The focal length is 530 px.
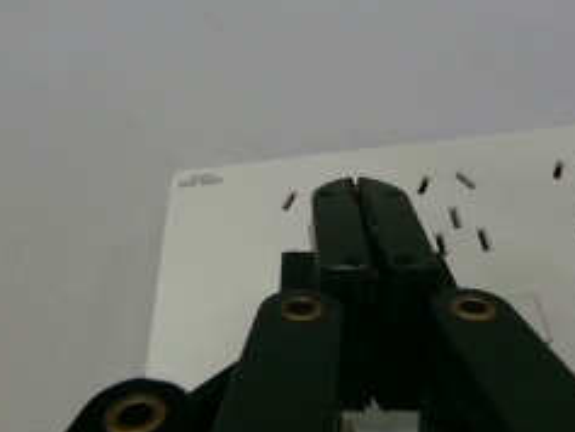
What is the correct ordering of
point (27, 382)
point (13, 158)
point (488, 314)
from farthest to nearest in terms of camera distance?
point (13, 158), point (27, 382), point (488, 314)

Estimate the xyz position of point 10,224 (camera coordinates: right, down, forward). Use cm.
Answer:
(-11.0, 0.3, 21.5)

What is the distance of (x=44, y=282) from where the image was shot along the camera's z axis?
0.195 metres

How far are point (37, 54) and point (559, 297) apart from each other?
10.97 inches

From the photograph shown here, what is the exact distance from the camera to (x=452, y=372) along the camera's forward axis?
6.5cm

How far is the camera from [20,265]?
0.659 ft

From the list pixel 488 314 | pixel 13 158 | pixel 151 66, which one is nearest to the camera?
pixel 488 314

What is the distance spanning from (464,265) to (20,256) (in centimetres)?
16.1

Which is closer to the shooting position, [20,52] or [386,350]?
[386,350]

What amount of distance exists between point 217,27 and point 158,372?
0.199 metres

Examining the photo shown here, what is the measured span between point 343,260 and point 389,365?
0.055 feet

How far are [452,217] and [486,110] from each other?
82mm

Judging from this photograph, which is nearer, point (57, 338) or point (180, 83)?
point (57, 338)

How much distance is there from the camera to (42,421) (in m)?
0.164

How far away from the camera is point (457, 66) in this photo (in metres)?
0.238

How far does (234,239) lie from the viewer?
0.166 m

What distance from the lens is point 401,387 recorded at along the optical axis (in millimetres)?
79

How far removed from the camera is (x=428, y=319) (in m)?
0.072

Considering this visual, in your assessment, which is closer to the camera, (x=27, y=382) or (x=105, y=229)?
(x=27, y=382)

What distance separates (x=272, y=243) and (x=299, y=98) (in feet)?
0.323

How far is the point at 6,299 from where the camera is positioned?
19.3 cm

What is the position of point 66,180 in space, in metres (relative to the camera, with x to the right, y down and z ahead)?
(-0.092, -0.015, 0.225)

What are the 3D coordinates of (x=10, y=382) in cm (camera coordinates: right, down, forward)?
(-8.7, 5.2, 17.3)
